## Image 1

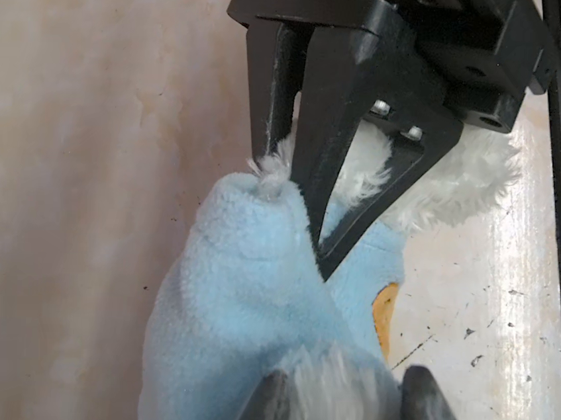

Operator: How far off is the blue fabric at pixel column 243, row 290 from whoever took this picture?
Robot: 0.111 meters
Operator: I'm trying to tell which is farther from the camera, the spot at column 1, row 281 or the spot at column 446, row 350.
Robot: the spot at column 1, row 281
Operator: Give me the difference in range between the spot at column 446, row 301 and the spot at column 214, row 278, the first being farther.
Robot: 0.158 meters
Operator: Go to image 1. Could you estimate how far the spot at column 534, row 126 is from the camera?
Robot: 0.280 meters
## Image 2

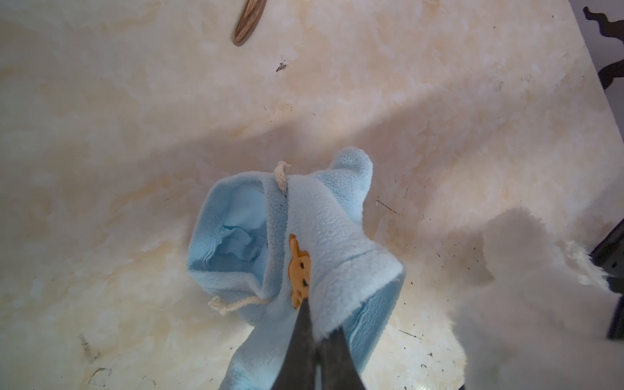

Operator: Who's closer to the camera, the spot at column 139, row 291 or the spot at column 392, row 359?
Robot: the spot at column 139, row 291
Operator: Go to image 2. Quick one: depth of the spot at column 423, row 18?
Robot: 0.304 meters
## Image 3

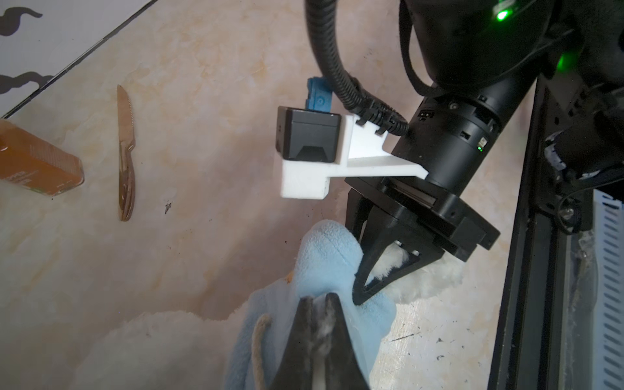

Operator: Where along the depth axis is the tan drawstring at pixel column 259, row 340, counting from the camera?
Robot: 0.116 meters
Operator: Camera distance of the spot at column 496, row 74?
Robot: 0.116 meters
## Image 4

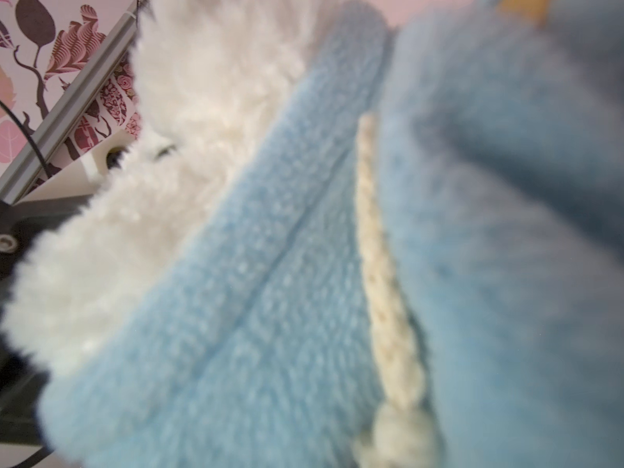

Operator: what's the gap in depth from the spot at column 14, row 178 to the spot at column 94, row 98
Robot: 0.073 meters
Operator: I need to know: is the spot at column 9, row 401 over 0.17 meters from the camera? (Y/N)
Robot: N
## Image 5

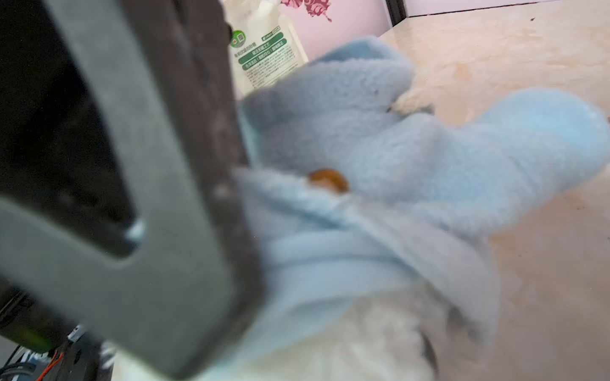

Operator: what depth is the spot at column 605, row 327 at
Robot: 0.138 meters
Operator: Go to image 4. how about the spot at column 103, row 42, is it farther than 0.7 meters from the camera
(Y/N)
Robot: N
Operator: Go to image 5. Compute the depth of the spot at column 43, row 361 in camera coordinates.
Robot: 0.331 meters
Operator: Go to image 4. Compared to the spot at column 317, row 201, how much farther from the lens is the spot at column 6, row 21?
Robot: 0.354 meters
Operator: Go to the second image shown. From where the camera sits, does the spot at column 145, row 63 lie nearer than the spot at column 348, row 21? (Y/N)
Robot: Y
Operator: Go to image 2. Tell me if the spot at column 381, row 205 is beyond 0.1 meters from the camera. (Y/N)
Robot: Y
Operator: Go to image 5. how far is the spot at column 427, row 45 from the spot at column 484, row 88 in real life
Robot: 0.211 meters
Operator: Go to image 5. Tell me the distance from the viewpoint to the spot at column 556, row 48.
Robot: 0.303 meters
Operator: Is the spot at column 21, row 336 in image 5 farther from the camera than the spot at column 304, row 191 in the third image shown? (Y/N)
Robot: Y
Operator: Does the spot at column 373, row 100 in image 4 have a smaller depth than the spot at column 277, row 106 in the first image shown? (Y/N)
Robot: Y
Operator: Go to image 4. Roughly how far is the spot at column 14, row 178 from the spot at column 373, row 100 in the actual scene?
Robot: 0.598 meters
